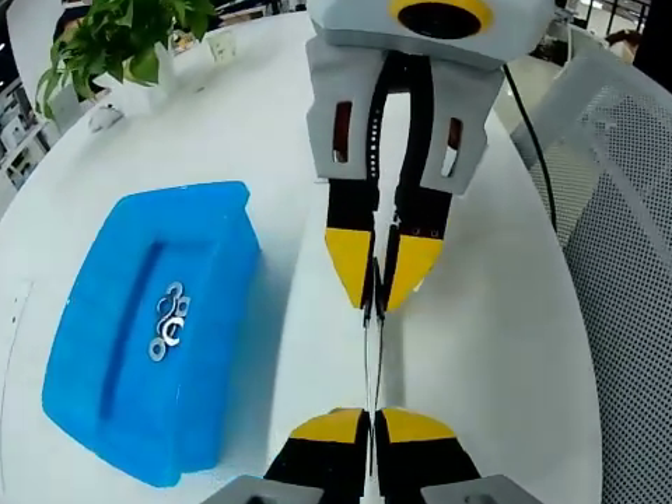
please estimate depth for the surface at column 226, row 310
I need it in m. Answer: 0.156 metres
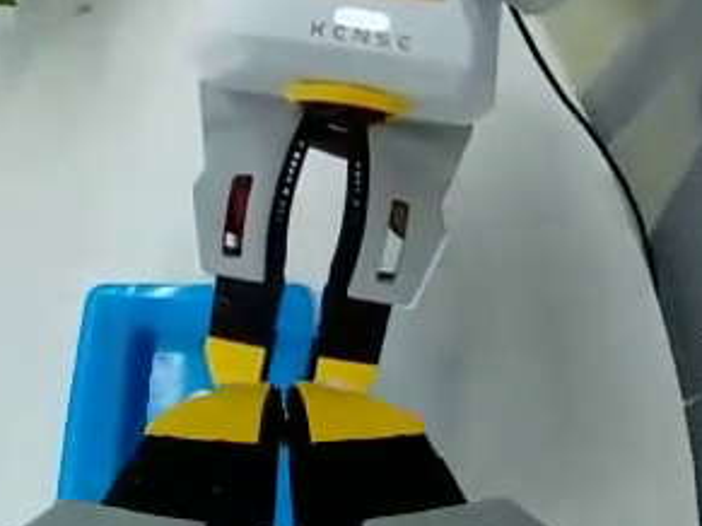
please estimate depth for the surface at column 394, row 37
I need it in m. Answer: 0.084 metres
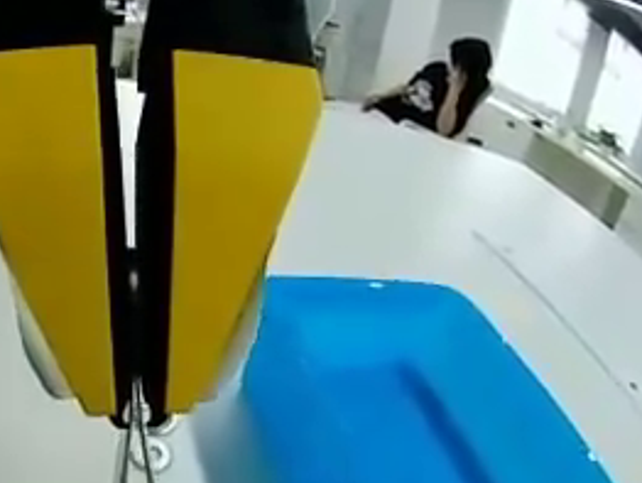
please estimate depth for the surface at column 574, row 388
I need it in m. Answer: 0.339 metres
